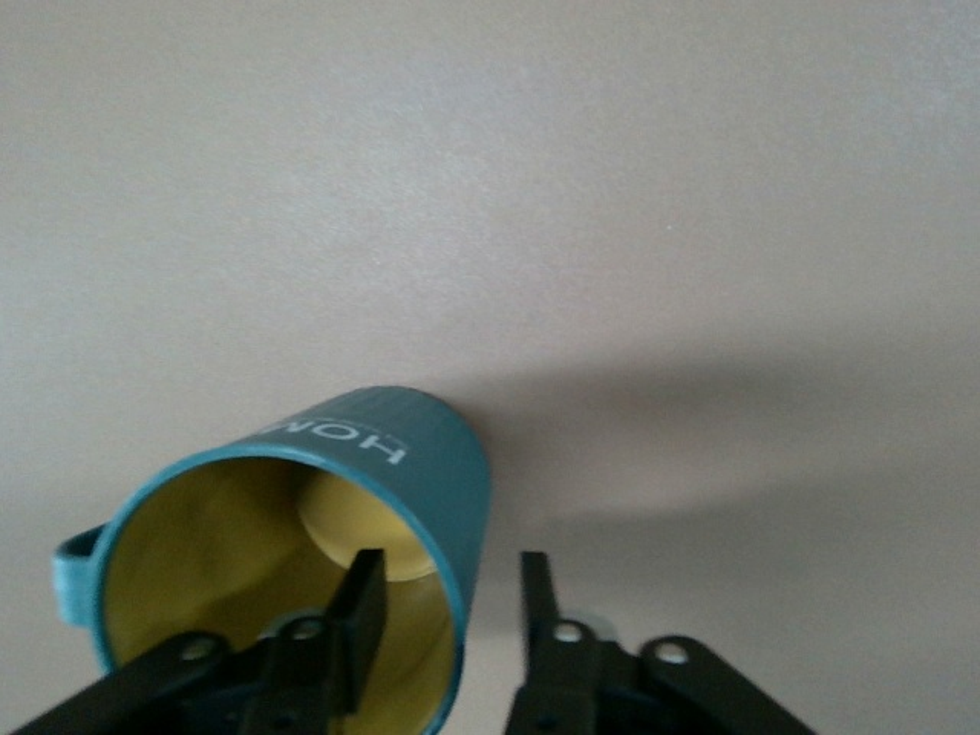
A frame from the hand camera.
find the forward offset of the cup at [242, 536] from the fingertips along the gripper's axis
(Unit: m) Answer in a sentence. The forward offset of the cup at [242, 536] from the gripper's fingertips along the gripper's axis is 0.023 meters.
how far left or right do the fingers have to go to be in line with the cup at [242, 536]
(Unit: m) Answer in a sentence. The lateral shift required before the jaws line up with the cup at [242, 536] is 0.068 meters to the left.
